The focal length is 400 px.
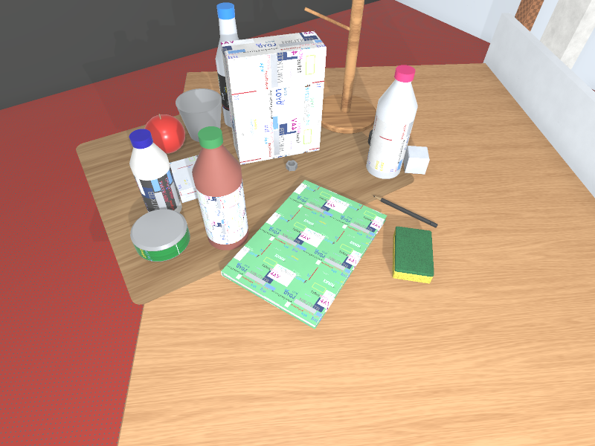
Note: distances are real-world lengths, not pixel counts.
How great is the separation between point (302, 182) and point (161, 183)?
243mm

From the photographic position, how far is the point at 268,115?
0.705m

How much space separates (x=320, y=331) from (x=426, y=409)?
0.519ft

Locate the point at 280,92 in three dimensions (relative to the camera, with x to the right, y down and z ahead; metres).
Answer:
(-0.028, -0.221, 0.679)

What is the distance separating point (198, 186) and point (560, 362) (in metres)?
0.527

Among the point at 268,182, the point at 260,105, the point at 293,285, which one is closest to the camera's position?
the point at 293,285

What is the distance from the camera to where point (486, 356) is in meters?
0.523

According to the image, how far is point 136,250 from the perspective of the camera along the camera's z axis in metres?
0.613

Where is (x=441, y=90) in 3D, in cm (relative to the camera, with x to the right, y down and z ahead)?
(34.4, -31.7, 95.7)

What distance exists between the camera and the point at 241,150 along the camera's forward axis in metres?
0.743

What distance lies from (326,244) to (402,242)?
0.116 metres

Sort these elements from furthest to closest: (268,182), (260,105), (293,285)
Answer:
(268,182) → (260,105) → (293,285)

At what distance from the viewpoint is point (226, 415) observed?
471 millimetres

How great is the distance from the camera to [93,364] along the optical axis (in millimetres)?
1455

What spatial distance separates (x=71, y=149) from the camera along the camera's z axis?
7.416ft

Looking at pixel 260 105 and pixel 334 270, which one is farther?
pixel 260 105

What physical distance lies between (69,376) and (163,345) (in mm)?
1165

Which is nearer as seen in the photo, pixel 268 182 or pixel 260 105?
pixel 260 105

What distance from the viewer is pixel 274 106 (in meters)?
0.696

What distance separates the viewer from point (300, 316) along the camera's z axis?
0.545 m

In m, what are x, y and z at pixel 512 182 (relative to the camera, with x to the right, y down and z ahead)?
(0.401, -0.075, 0.746)

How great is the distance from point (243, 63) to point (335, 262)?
1.110 feet

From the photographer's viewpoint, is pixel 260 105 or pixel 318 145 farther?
pixel 318 145
